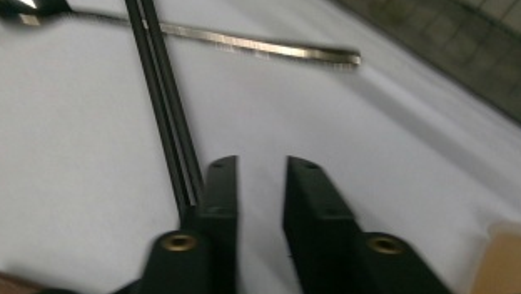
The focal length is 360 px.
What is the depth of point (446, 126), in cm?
14.3
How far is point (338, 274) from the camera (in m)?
0.071
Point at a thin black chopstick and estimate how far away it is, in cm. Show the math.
Position in the image: (172, 124)
Endpoints: (149, 88), (174, 82)
Size in the image = √((174 − 149)² + (88 − 82)²) = 26 px
Physical size ≈ 1.1 cm
Distance from the camera = focal length × physical size ÷ size in the image = 360 × 1.1 ÷ 26 = 15.2 cm
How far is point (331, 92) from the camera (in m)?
0.148
